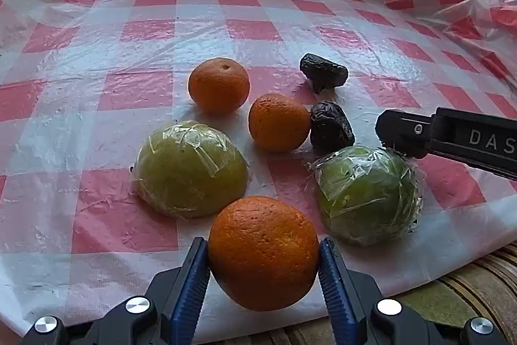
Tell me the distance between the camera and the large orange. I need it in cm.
The camera is separated from the large orange by 10cm.
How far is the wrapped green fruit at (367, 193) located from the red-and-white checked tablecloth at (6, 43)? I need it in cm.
Going straight from the wrapped green fruit to the red-and-white checked tablecloth covers 36cm.
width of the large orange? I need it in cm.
The real width of the large orange is roughly 4cm.
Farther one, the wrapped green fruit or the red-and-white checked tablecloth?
Ranking the wrapped green fruit and the red-and-white checked tablecloth by depth, the farther comes out as the red-and-white checked tablecloth.
